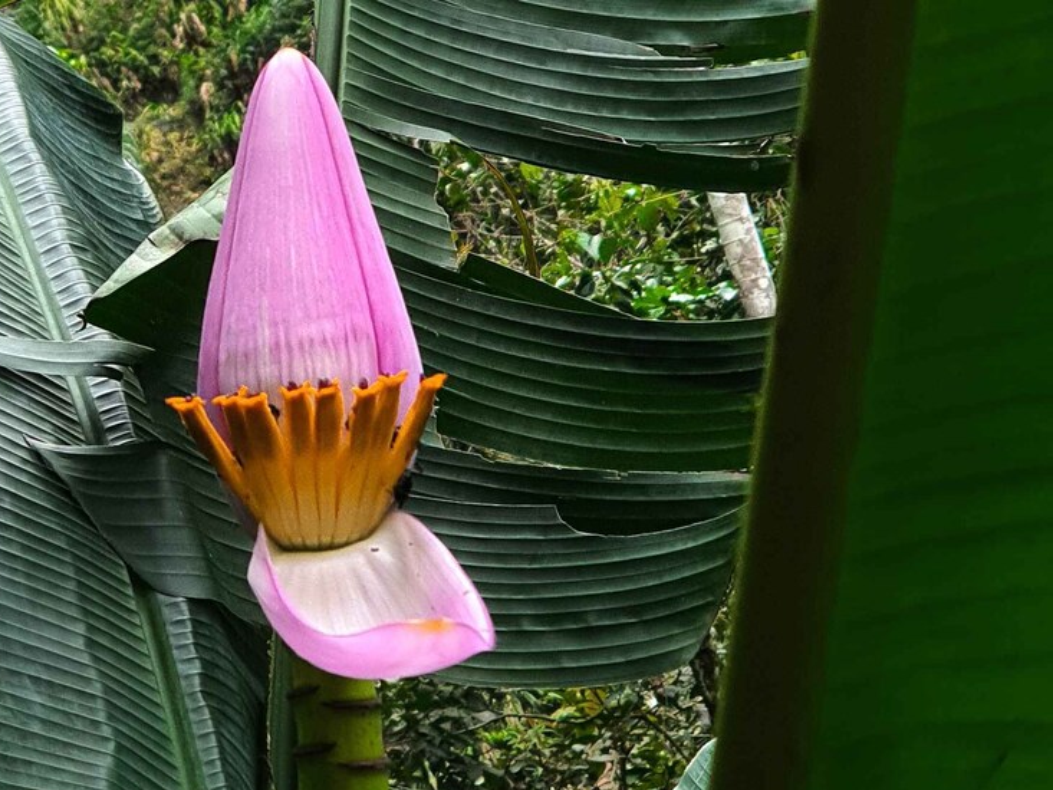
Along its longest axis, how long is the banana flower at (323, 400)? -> 240 mm.
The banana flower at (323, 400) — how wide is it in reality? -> 100 mm.
